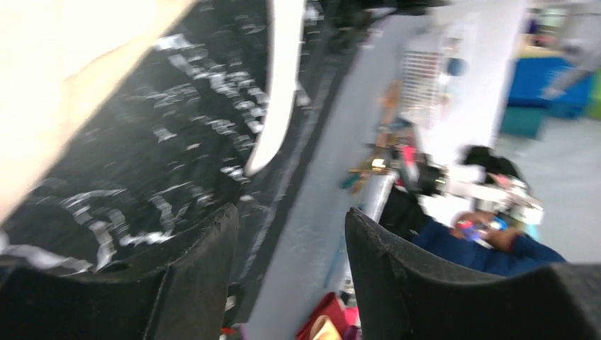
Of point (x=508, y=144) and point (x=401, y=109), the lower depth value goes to point (x=401, y=109).
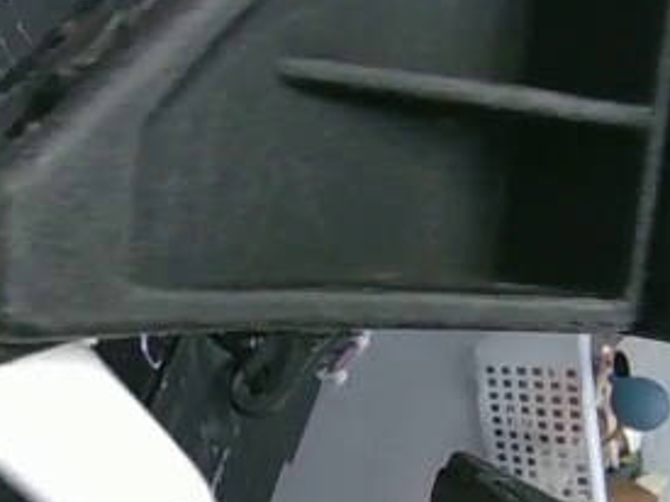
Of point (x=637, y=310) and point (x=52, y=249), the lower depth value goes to point (x=52, y=249).
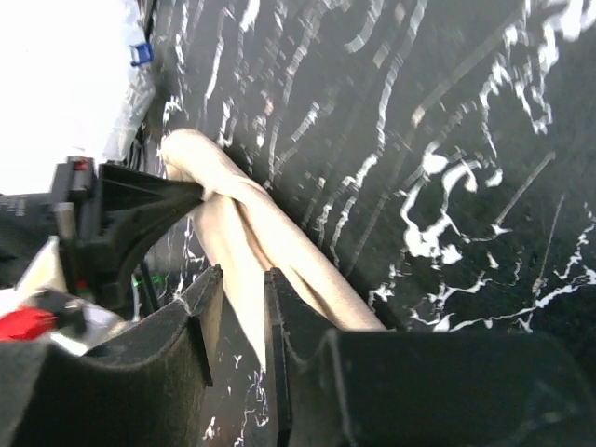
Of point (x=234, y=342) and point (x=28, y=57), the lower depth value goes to point (x=234, y=342).
